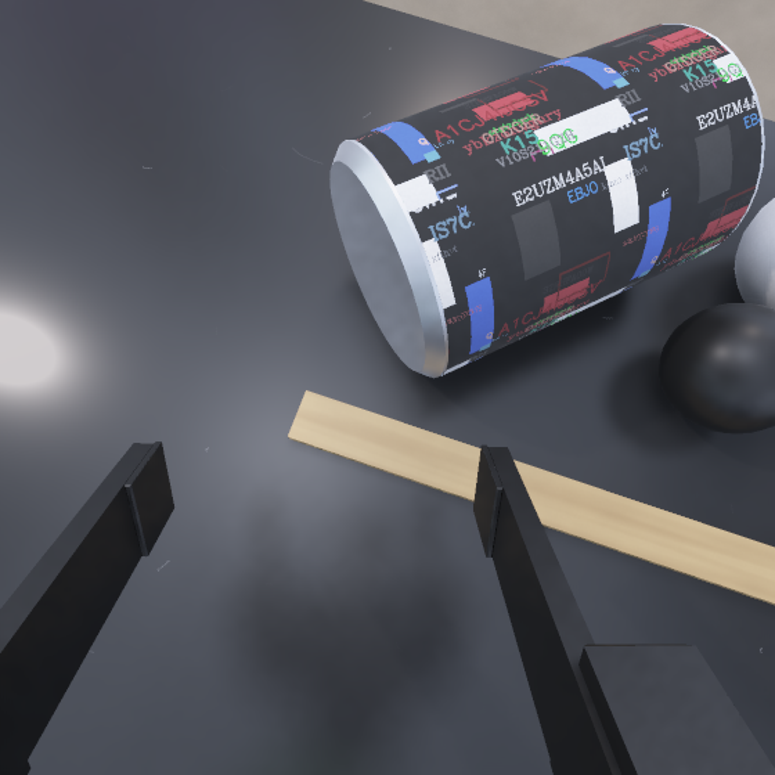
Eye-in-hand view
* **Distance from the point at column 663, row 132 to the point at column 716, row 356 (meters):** 0.066 m
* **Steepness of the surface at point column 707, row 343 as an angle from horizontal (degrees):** 51°
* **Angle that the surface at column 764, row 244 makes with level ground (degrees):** 81°
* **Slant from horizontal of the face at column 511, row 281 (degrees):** 52°
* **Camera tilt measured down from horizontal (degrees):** 74°
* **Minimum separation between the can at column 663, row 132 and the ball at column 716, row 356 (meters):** 0.017 m
